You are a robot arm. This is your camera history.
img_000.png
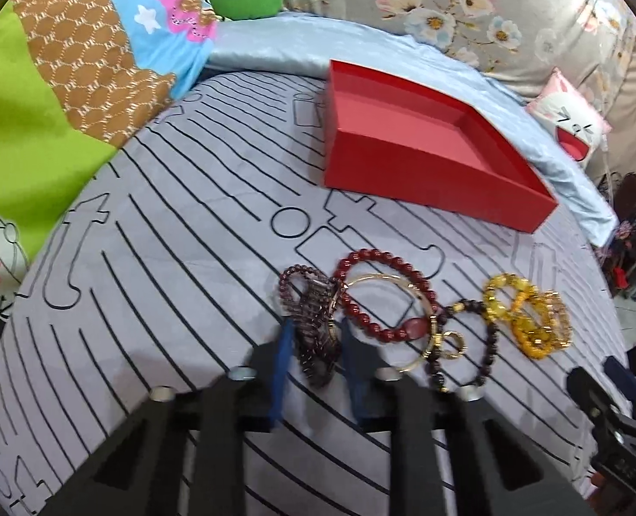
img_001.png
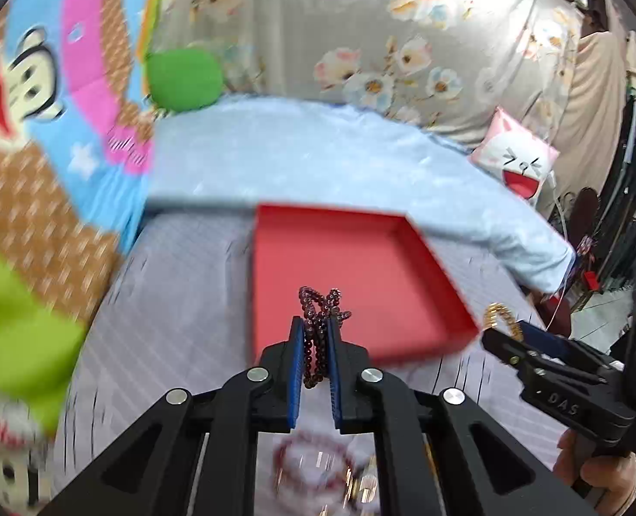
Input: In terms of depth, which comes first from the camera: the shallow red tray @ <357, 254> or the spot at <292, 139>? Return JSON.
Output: {"answer": "shallow red tray @ <357, 254>"}
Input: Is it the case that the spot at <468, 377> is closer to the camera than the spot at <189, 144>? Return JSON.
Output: {"answer": true}
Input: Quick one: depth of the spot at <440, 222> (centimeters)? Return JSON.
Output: {"answer_cm": 46.6}
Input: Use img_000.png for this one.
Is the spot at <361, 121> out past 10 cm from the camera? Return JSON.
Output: {"answer": true}
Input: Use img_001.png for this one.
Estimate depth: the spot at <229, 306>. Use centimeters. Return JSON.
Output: {"answer_cm": 28.3}
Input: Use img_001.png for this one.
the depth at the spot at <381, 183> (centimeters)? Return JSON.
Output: {"answer_cm": 53.1}
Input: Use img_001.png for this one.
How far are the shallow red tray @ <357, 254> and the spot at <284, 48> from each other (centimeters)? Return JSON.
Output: {"answer_cm": 91.4}
